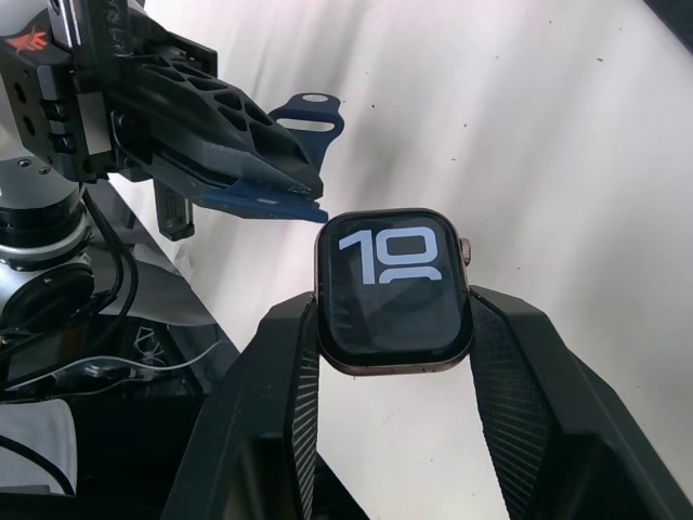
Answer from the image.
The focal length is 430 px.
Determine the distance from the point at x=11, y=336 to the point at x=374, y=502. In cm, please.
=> 26.3 cm
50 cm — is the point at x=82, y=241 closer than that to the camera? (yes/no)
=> Yes
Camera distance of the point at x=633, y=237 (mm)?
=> Estimated at 124 mm.
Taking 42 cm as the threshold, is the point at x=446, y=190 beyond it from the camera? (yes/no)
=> No
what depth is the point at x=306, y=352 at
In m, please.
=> The point at x=306, y=352 sits about 0.079 m away.
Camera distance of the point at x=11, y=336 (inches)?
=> The camera is 11.0 in from the point at x=11, y=336.
